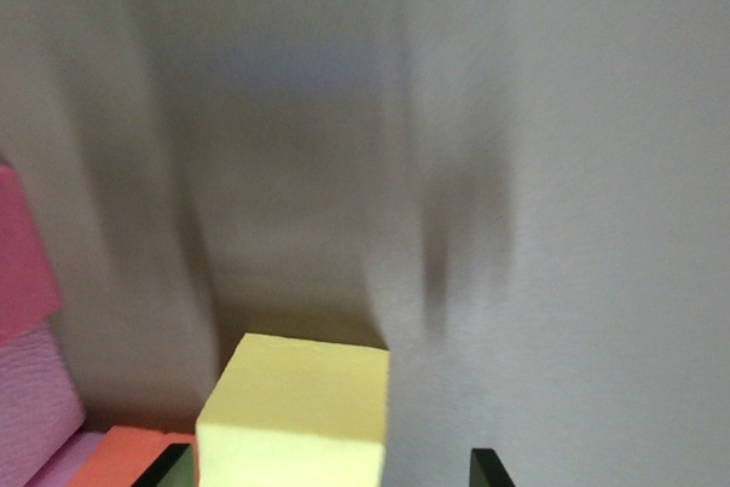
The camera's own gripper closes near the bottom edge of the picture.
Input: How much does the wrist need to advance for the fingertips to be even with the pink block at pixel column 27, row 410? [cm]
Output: 3.2 centimetres
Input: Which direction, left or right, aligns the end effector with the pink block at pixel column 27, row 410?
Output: Left
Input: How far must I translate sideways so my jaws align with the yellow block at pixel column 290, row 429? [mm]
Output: 11 millimetres left
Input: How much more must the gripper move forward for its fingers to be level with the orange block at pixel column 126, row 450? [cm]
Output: 5.4 centimetres
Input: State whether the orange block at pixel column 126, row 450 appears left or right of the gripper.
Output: Left
